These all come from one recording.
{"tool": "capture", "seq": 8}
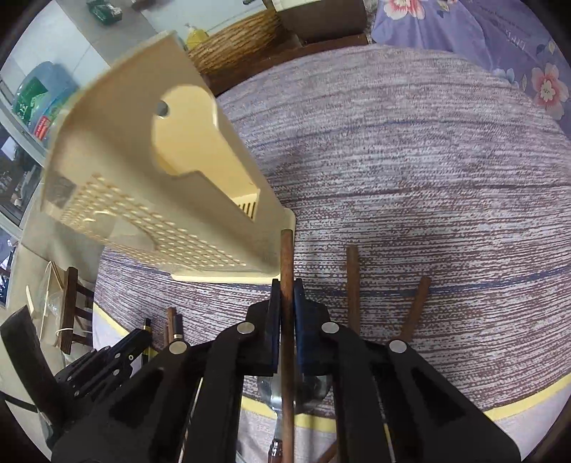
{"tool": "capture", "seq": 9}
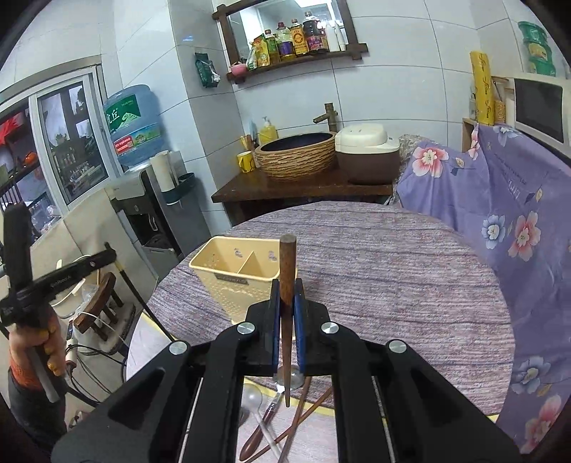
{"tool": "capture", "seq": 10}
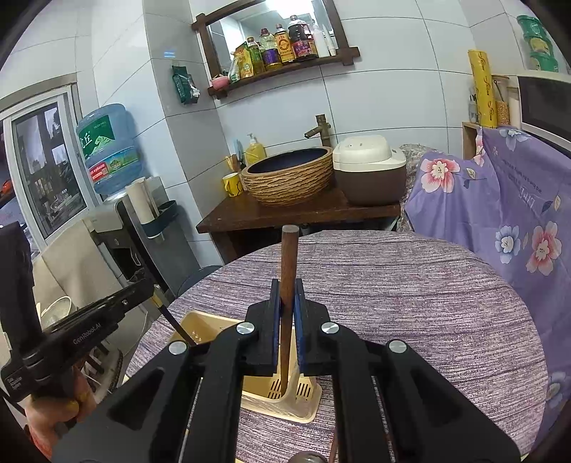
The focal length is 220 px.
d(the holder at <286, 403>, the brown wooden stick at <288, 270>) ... 12.0 cm
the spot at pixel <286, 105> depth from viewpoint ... 95.5 cm
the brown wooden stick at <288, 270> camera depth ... 10.0 cm
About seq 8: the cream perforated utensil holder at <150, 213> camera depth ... 7.5 cm
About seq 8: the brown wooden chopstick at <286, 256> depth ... 11.9 cm
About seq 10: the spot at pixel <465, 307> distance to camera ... 26.0 cm
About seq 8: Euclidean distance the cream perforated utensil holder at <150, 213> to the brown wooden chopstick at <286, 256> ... 7.3 cm
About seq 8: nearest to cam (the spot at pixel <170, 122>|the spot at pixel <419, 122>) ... The spot at pixel <170, 122>
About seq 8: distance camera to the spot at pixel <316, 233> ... 16.2 cm
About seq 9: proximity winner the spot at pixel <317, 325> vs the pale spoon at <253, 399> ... The spot at pixel <317, 325>
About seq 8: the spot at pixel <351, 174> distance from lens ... 17.3 cm
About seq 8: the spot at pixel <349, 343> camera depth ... 6.5 cm
